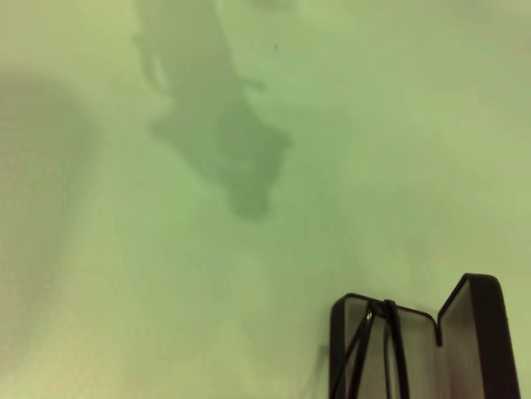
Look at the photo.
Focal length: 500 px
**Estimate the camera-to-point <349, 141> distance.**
35.4cm

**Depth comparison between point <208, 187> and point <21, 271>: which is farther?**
point <208, 187>

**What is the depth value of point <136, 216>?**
26.0cm

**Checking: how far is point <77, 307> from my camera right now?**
22.6cm

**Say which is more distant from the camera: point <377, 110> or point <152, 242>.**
point <377, 110>

